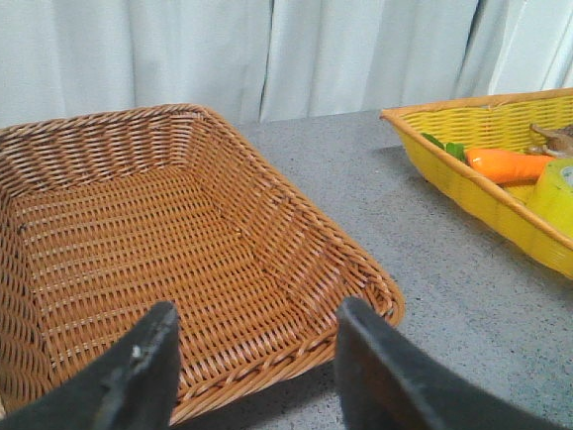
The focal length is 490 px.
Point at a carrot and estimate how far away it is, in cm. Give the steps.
Pixel: (501, 165)
Opposite edges: (506, 182), (510, 152)
Apparent span = √((510 - 506)² + (182 - 152)²) = 30 px
Physical span ≈ 3.3 cm
Depth = focal length · physical span / apparent span = 490 · 3.3 / 30 = 53.9 cm
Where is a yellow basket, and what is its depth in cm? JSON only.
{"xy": [488, 121], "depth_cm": 59.4}
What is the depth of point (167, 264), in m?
0.39
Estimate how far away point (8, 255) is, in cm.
35.4
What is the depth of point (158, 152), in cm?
50.6
